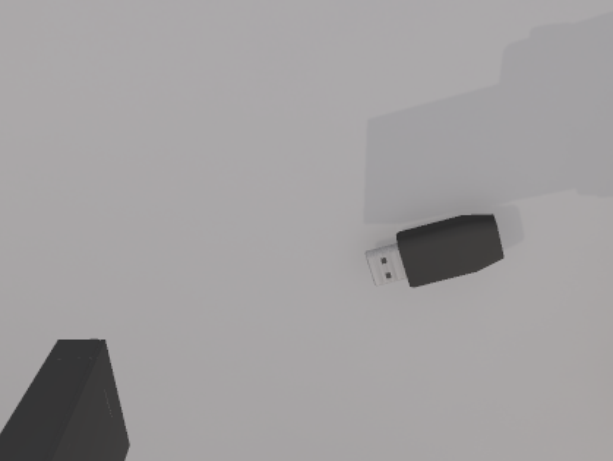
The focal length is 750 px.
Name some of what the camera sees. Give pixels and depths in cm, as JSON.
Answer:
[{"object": "plug", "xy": [438, 250], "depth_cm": 14.7}]

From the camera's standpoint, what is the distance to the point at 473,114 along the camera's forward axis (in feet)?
0.463

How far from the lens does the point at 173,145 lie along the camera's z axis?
147 millimetres

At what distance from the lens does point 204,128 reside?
145 mm

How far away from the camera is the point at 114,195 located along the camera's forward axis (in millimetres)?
152

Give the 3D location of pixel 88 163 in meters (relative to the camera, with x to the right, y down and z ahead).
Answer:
(-0.043, -0.013, 0.149)

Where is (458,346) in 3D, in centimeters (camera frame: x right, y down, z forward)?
(3.4, 2.6, 16.6)

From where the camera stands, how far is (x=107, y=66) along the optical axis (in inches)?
5.51

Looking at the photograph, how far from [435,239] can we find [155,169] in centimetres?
5.7

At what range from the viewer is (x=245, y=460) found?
18.4 cm

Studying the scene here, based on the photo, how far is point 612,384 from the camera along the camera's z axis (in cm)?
16.9

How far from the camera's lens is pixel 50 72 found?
14.1 centimetres
